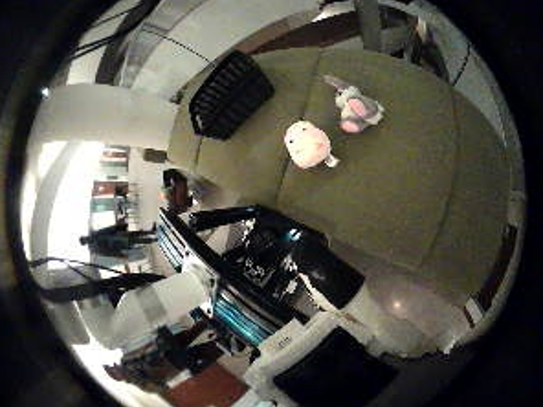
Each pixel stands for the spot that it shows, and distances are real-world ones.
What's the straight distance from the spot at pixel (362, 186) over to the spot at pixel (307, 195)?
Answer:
Looks like 17.1 centimetres.
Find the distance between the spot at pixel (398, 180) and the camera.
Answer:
29.9 centimetres from the camera.
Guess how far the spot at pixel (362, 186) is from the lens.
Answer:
Approximately 35.4 centimetres.
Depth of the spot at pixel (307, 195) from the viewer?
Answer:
43.9 centimetres or so.
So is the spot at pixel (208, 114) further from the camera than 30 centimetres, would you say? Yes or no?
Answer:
Yes.
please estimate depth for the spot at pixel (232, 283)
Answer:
I'd estimate 25.6 centimetres.
